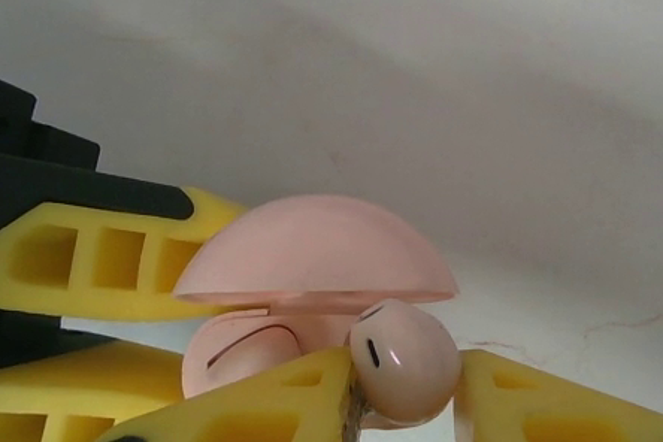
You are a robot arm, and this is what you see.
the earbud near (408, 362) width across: 0.013 m
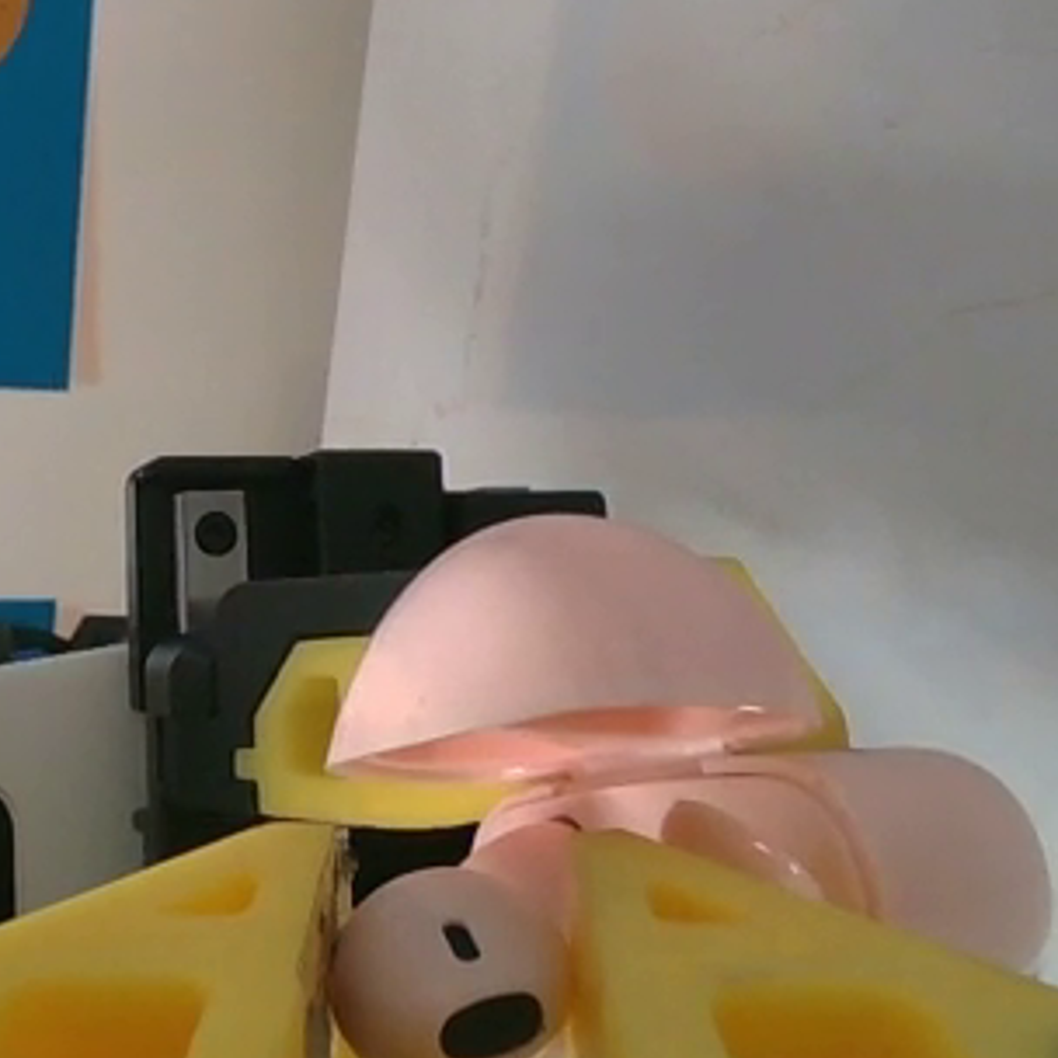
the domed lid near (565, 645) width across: 0.019 m
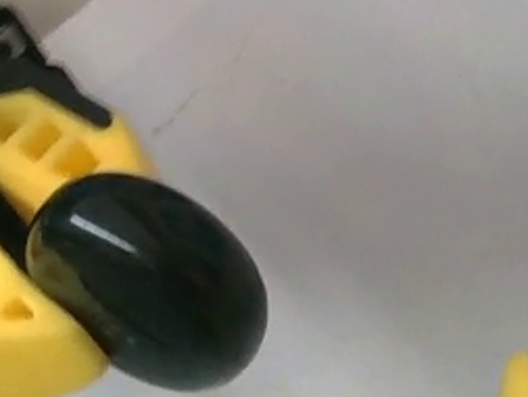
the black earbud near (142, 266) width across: 0.033 m
